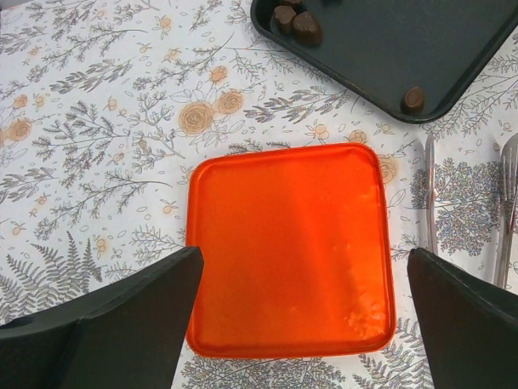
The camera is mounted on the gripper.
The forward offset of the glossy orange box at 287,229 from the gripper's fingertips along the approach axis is 123 mm.
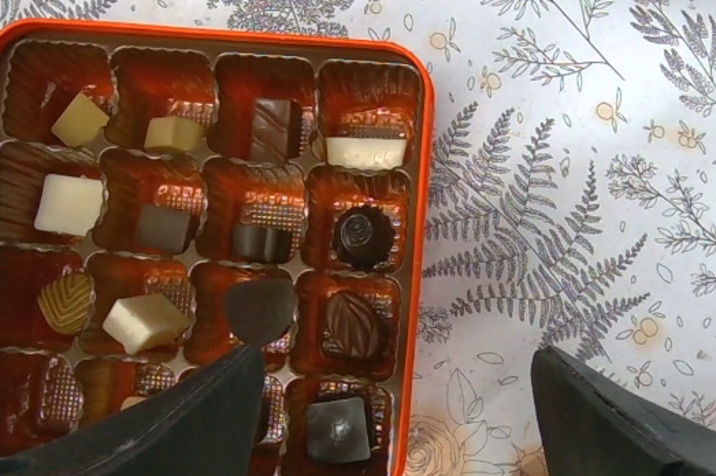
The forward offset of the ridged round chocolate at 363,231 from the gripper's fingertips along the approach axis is 108 mm.
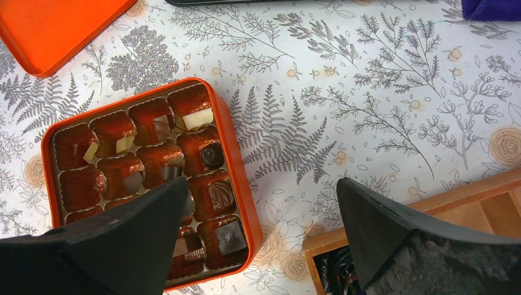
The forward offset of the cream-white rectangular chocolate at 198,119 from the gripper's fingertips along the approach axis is 124 mm.
